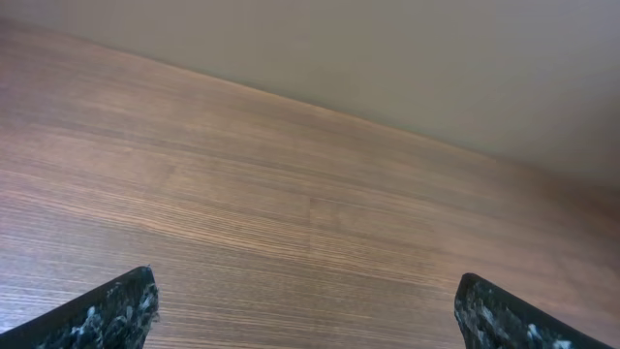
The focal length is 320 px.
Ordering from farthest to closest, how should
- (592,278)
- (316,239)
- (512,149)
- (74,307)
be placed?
(512,149) → (592,278) → (316,239) → (74,307)

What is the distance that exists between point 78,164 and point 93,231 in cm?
9.6

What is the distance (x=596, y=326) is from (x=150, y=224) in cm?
51.1

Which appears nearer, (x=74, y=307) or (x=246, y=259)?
(x=74, y=307)

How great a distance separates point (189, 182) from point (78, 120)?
0.166 meters

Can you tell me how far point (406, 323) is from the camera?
0.292 meters

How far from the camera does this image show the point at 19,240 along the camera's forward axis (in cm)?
24.4

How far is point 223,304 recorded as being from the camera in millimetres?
254

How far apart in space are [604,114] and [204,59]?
0.821 metres

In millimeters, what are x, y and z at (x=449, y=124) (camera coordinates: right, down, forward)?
(294, -108, 666)

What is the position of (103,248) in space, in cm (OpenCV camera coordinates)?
(-17.3, 6.1, 26.0)

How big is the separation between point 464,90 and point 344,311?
0.525m

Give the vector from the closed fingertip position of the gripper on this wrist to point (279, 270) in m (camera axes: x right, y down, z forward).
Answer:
(-0.028, 0.056, 0.201)

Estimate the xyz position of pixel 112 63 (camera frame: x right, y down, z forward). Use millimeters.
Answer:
(-327, -185, 514)

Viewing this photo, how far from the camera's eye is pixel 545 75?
0.602 metres

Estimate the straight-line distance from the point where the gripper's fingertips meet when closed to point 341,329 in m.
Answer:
0.201

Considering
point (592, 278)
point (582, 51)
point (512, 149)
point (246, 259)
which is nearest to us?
point (246, 259)

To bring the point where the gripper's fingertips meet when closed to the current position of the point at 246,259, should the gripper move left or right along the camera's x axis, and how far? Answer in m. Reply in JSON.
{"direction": "left", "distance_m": 0.059}

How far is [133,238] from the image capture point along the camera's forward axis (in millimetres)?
275

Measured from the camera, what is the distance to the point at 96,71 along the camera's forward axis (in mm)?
479

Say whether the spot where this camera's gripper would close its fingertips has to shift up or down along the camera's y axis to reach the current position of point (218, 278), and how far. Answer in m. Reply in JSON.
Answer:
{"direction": "down", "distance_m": 0.056}

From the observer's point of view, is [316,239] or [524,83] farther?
[524,83]

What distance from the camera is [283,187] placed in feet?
1.297

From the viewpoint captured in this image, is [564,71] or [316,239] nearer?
[316,239]

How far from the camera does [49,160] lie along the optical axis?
1.037 feet

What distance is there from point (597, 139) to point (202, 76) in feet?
2.780

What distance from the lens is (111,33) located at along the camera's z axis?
0.552 metres
